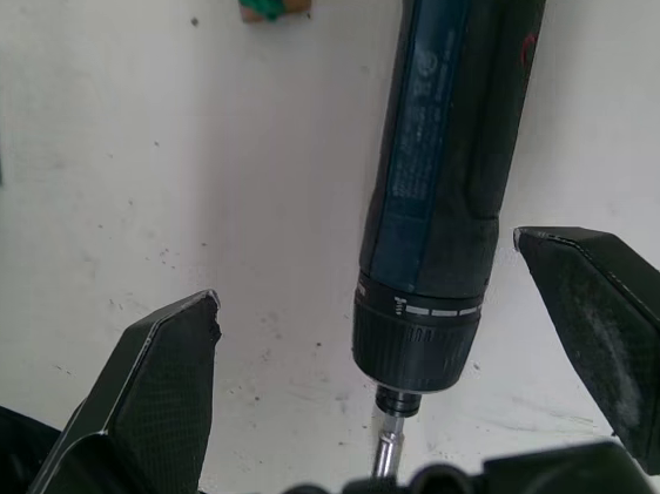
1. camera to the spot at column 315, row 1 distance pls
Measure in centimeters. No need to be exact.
Maybe 15 cm.
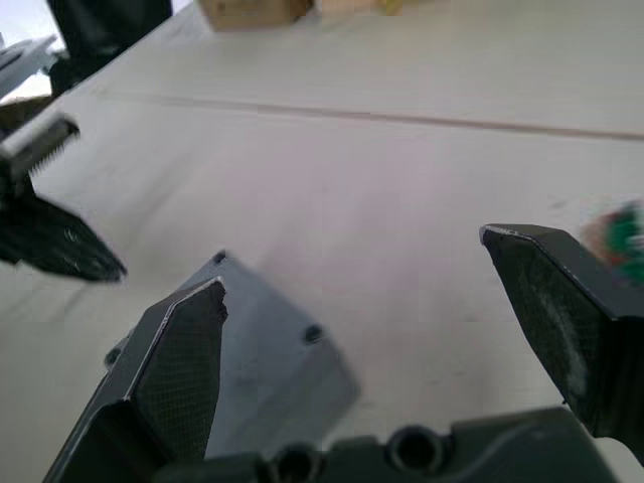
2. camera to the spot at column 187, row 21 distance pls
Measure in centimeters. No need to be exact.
Maybe 57 cm.
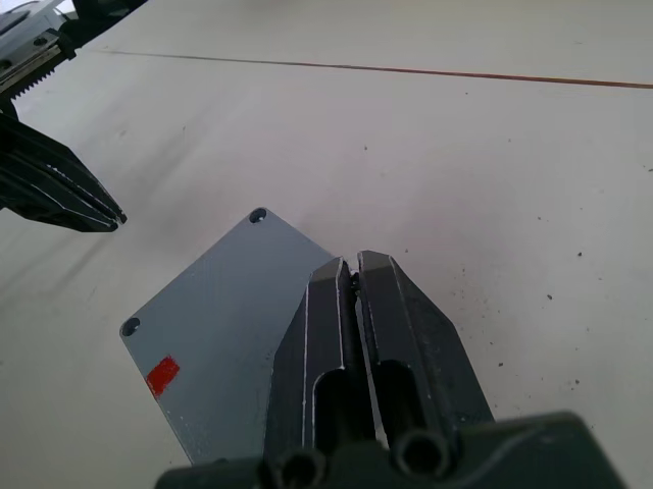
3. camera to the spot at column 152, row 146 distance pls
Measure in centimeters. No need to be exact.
Maybe 29 cm.
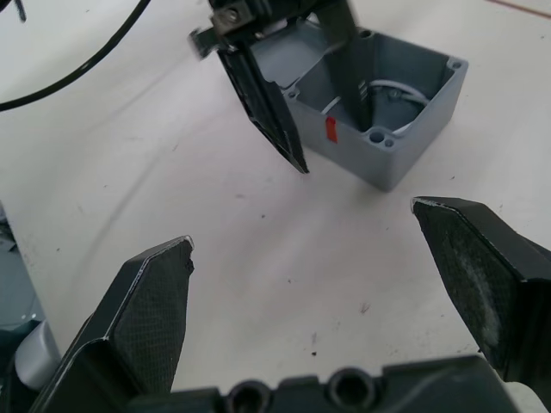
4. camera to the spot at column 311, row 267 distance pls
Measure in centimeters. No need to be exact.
Maybe 18 cm.
